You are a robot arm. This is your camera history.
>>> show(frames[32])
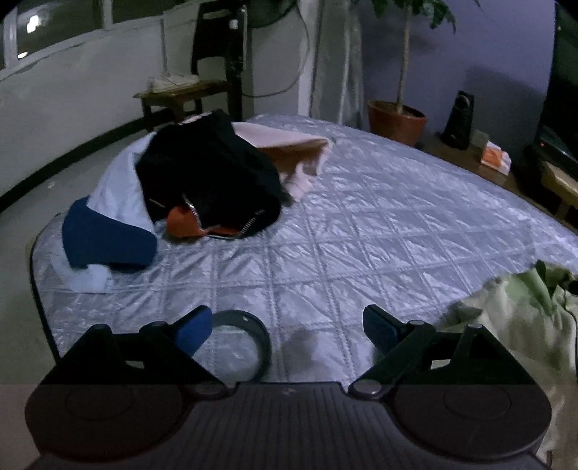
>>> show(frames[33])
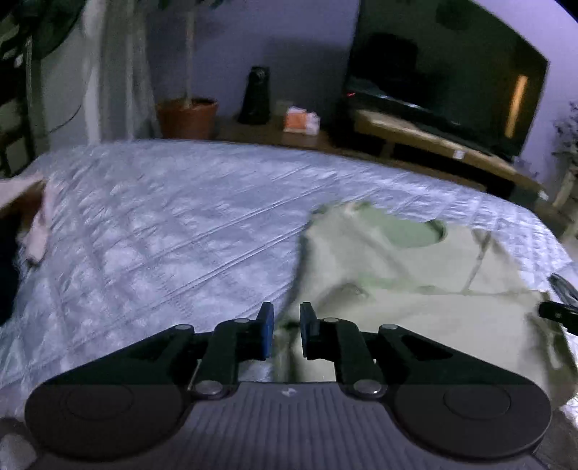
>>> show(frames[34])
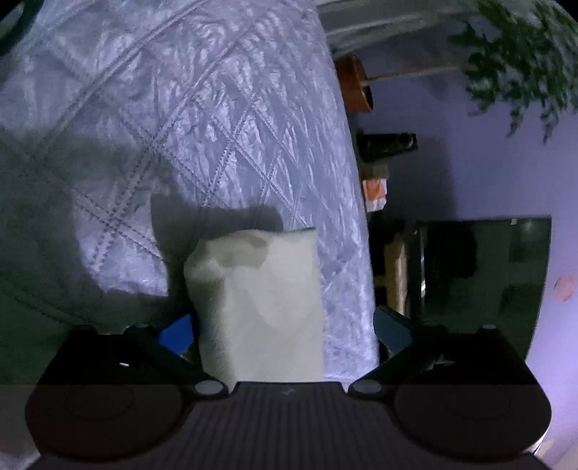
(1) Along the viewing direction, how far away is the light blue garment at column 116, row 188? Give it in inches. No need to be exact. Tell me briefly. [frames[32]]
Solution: Estimated at 9 inches.
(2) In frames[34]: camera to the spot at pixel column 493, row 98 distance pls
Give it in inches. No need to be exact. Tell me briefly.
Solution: Close to 23 inches.
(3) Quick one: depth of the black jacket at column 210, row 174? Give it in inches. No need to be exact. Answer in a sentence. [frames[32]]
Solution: The black jacket at column 210, row 174 sits about 9 inches away.
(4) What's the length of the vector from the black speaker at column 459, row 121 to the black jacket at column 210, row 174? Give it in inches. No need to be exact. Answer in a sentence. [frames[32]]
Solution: It comes to 43 inches.
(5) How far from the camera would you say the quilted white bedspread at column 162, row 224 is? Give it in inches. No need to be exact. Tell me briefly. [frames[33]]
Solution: Maybe 11 inches.
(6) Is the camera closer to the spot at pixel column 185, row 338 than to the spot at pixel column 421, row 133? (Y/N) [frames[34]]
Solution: Y
